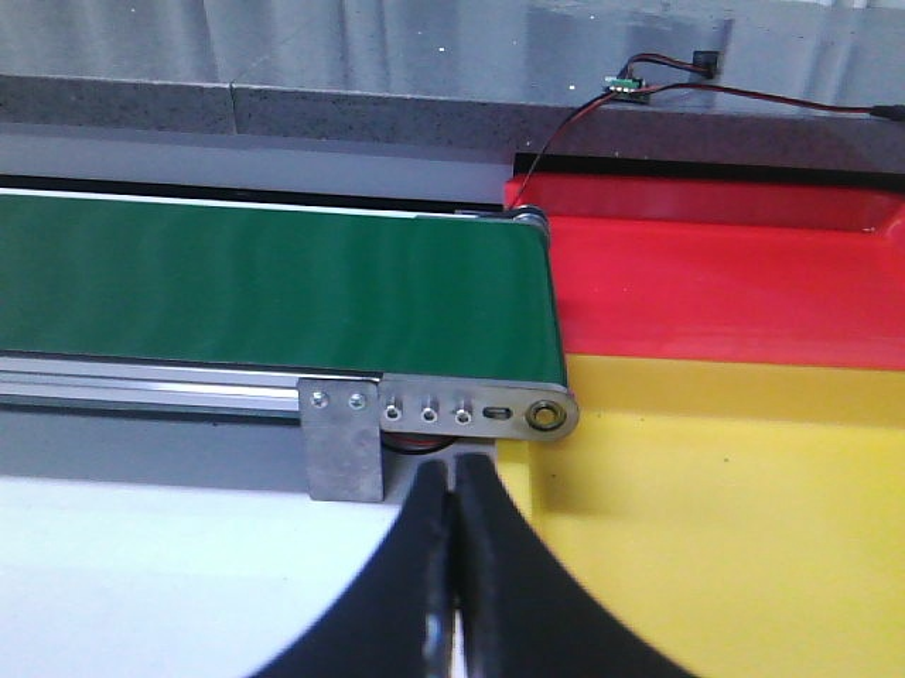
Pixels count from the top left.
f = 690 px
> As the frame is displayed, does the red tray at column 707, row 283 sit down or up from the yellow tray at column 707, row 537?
up
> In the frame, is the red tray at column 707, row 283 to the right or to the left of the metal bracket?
right
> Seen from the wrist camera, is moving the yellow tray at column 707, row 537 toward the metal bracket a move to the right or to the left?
left
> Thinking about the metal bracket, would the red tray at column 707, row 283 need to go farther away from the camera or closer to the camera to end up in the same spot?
closer
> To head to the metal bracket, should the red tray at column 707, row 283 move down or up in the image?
down
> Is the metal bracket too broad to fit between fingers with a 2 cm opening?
yes
